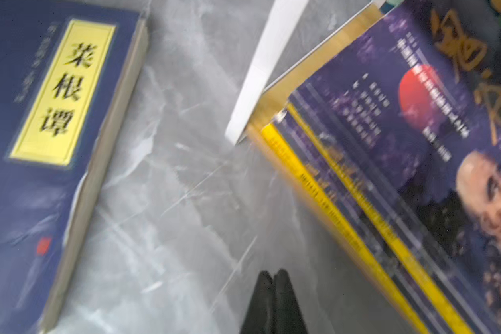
Given the location of the yellow label at pixel (52, 127), what camera-frame translation (left/right, up/down, forward/back) would bring the dark purple-blue book at pixel (4, 71) to it?
1: left: 3 centimetres; down: 3 centimetres; back: 0 centimetres
2: right: 3 centimetres; down: 3 centimetres; back: 0 centimetres
3: right: 3 centimetres; up: 3 centimetres; back: 0 centimetres
4: left: 3 centimetres; up: 3 centimetres; back: 0 centimetres
Answer:
2: right: 3 centimetres; down: 3 centimetres; back: 0 centimetres
Would the yellow label at pixel (52, 127) be too wide for fingers opened to 7.8 centimetres?
1: No
2: Yes
Answer:
1: No
